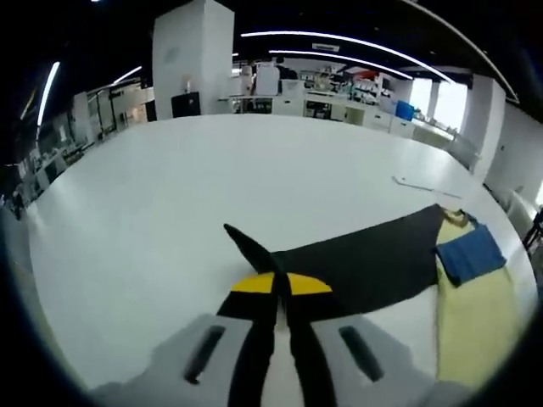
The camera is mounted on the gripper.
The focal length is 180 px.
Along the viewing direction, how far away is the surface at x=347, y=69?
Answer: Roughly 4700 mm.
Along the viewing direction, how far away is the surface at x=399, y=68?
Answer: Roughly 4128 mm.
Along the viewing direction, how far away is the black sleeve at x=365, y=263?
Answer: Roughly 207 mm.
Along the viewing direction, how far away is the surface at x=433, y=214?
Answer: Roughly 280 mm.
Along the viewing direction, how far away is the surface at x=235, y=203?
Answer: Roughly 303 mm.
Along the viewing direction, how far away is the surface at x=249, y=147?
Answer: Roughly 506 mm.
